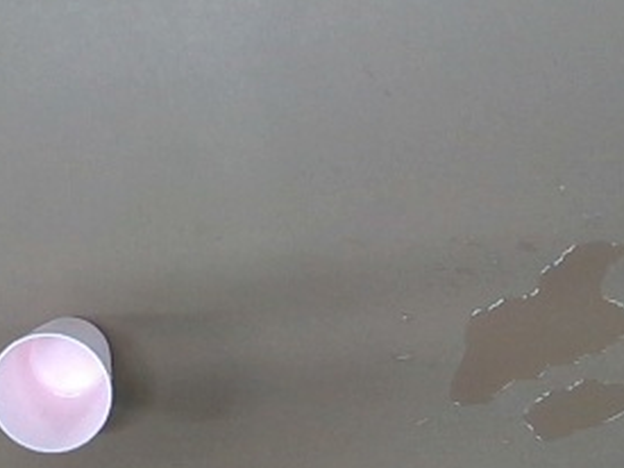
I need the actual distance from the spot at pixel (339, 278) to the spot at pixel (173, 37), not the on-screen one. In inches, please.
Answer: 8 inches
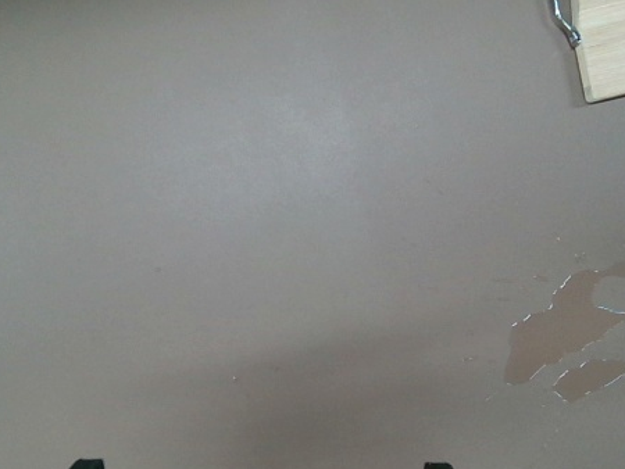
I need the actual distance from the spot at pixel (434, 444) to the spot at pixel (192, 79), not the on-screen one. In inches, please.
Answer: 19 inches
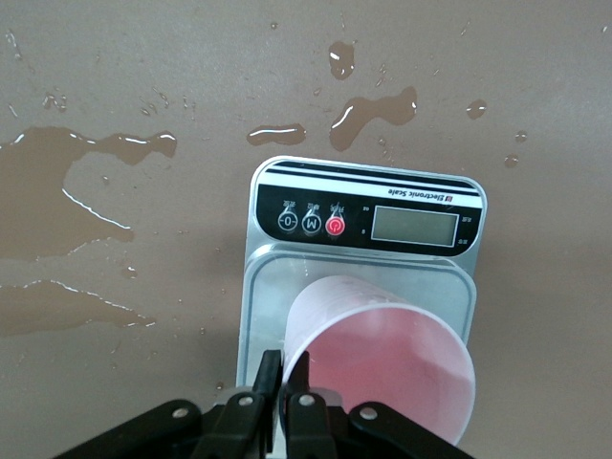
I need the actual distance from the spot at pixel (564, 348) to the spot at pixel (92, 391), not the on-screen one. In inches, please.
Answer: 14 inches
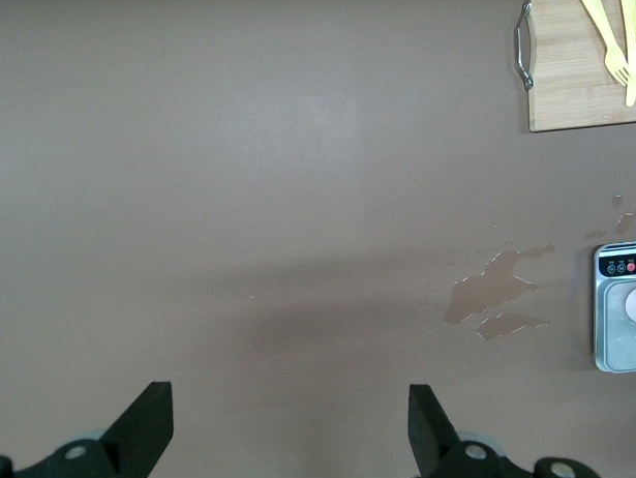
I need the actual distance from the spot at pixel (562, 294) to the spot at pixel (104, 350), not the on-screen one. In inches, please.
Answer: 28 inches
